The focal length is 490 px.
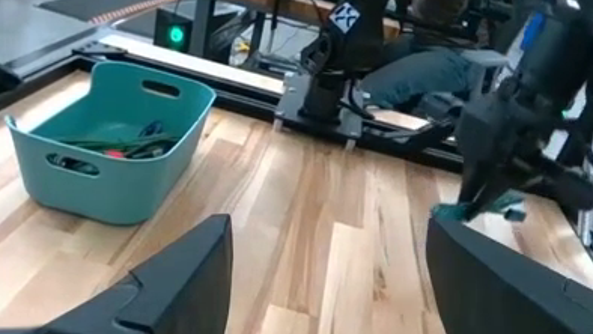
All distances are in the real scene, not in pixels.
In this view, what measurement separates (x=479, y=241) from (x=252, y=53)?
8.325ft

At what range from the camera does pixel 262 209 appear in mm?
513

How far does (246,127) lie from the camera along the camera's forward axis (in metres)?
0.668

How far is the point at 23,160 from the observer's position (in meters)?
0.411

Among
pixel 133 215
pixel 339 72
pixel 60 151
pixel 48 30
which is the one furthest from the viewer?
pixel 48 30

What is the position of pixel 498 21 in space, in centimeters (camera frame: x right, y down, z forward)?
(62.3, -44.7, 148.0)

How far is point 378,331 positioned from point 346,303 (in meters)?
0.036

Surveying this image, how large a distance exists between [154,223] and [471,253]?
405mm

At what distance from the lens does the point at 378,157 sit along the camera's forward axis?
26.72 inches

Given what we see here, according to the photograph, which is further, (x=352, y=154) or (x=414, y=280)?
(x=352, y=154)

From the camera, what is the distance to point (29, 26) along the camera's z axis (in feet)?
9.885

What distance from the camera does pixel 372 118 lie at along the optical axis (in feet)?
2.362

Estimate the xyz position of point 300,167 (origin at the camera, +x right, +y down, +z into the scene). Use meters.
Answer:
(0.005, 0.001, 0.606)

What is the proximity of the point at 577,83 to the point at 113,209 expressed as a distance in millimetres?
419

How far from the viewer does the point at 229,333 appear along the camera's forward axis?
0.368 meters

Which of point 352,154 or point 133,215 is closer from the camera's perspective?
point 133,215

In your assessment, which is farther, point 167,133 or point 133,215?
point 167,133

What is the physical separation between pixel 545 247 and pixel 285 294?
0.341 m

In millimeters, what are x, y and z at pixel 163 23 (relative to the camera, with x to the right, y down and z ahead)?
(-633, -684, 2300)

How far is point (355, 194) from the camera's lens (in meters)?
0.578

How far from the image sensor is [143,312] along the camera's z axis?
0.213ft

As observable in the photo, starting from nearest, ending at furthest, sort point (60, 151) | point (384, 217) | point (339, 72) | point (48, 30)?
1. point (60, 151)
2. point (384, 217)
3. point (339, 72)
4. point (48, 30)

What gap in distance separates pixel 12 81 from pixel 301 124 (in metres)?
0.362
